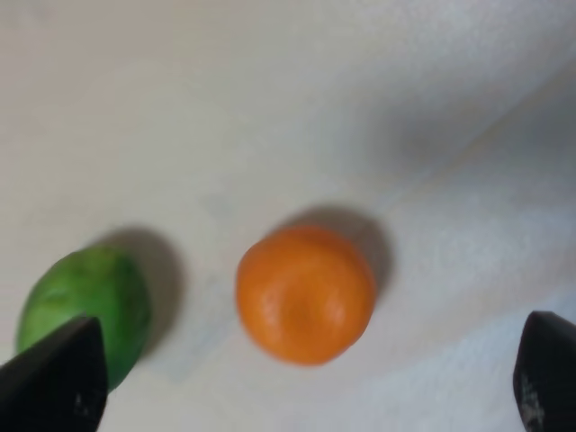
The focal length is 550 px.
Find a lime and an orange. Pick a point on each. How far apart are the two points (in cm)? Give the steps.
Lime: pixel (85, 304), depth ≈ 23.2 cm
Orange: pixel (306, 294), depth ≈ 22.8 cm
Offset across the image ≈ 9.3 cm
Depth offset = 23.2 - 22.8 = 0.4 cm
Straight-line distance = sqrt(offset across the image^2 + depth offset^2) = sqrt(9.3^2 + 0.4^2) = 9.3 cm
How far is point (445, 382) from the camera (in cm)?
25.7
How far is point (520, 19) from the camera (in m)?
0.255
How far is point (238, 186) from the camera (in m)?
0.258
